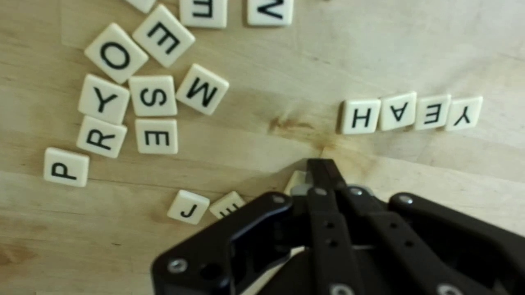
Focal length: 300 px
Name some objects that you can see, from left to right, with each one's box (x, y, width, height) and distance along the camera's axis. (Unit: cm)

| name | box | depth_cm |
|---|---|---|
| white letter tile | [43, 147, 47, 40] | 14.7 |
| white letter tile | [77, 116, 50, 42] | 14.1 |
| white letter tile | [78, 74, 52, 51] | 13.3 |
| white letter tile | [84, 23, 64, 61] | 12.4 |
| white letter tile | [129, 75, 48, 41] | 13.6 |
| white letter tile | [132, 5, 63, 63] | 12.4 |
| white letter tile | [135, 119, 43, 35] | 14.6 |
| white letter tile | [167, 190, 43, 35] | 17.0 |
| white letter tile | [176, 64, 53, 51] | 13.7 |
| white letter tile | [341, 99, 40, 35] | 15.6 |
| white letter tile | [379, 92, 38, 39] | 15.7 |
| white letter tile | [414, 95, 37, 35] | 16.0 |
| white letter tile | [445, 97, 38, 34] | 16.3 |

